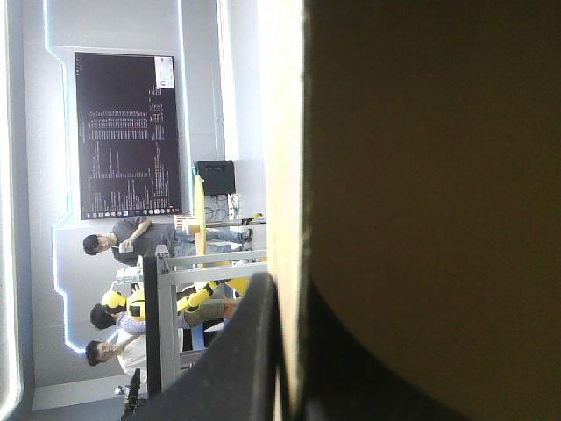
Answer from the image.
Camera-to-surface at x=62, y=225 range in m?
4.96m
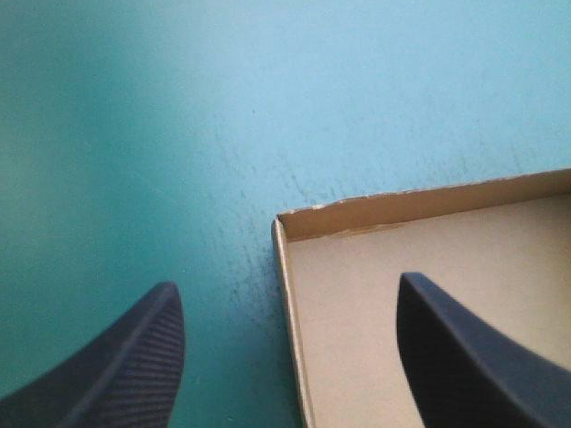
Camera-to-box located at x=435, y=268 range in m?
0.38m
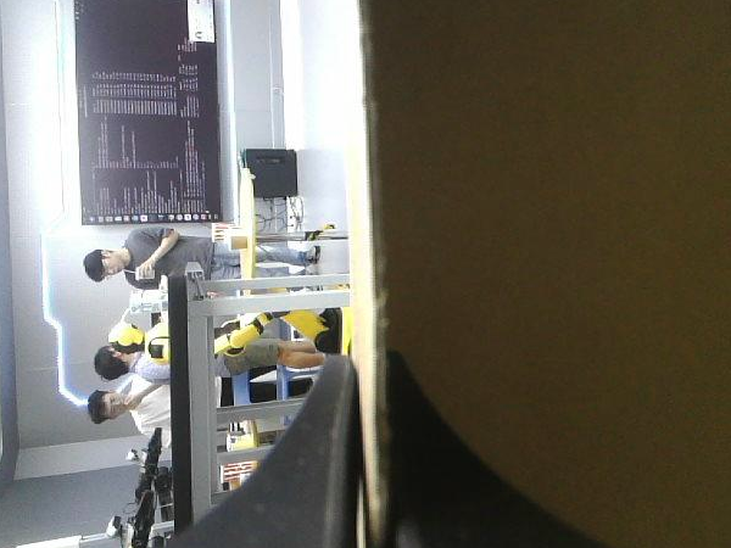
Camera-to-surface at x=60, y=121 range in m?
4.82m
